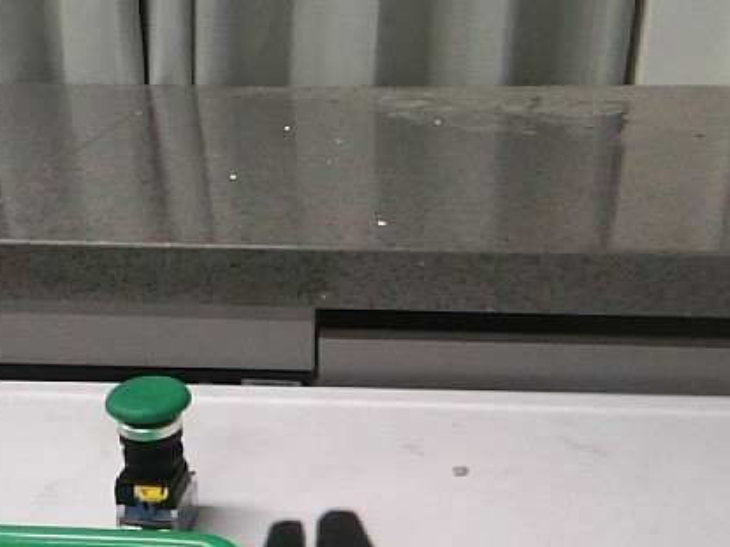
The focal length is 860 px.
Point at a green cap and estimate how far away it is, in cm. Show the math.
Location: (153, 400)
Edge pixels: (106, 401), (189, 401)
Span in the image = 189 - 106 = 83 px
True span ~ 3.7 cm
Distance = focal length * true span / span in the image = 860 * 3.7 / 83 = 38.3 cm
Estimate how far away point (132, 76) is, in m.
0.998
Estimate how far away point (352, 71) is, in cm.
93.9
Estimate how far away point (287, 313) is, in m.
0.547
